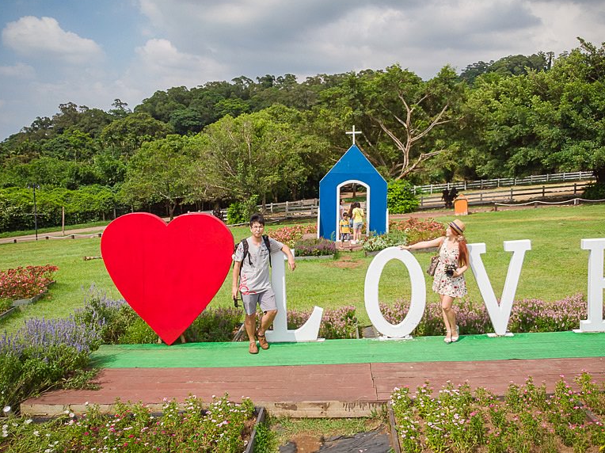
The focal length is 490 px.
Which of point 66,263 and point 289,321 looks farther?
point 66,263

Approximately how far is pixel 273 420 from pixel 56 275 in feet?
40.5

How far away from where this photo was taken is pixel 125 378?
617 centimetres

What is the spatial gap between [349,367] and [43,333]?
150 inches

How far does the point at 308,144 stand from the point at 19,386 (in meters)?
27.7

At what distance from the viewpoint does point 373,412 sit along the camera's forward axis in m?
5.15

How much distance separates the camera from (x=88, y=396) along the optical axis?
575 centimetres

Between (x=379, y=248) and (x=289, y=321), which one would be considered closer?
(x=289, y=321)

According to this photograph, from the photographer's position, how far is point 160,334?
729 centimetres

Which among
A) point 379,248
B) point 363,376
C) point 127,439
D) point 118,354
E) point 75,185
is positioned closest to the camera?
point 127,439

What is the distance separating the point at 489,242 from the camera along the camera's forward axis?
55.2 feet

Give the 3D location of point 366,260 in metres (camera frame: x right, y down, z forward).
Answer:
(1.91, 1.02, 14.68)

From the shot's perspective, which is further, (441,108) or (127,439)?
(441,108)

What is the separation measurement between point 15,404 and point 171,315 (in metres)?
2.14

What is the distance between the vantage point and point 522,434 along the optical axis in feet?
14.0

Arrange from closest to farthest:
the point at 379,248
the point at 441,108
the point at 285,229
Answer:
the point at 379,248 < the point at 285,229 < the point at 441,108

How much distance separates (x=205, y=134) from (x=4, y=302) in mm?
25403

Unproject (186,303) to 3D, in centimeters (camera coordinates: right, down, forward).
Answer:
(-164, 109, 710)

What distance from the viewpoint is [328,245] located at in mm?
15795

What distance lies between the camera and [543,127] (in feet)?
94.2

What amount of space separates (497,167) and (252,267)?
29496 mm

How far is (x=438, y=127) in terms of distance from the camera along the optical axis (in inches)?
1311

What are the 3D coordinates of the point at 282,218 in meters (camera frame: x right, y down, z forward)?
(-1.37, -0.54, 34.06)
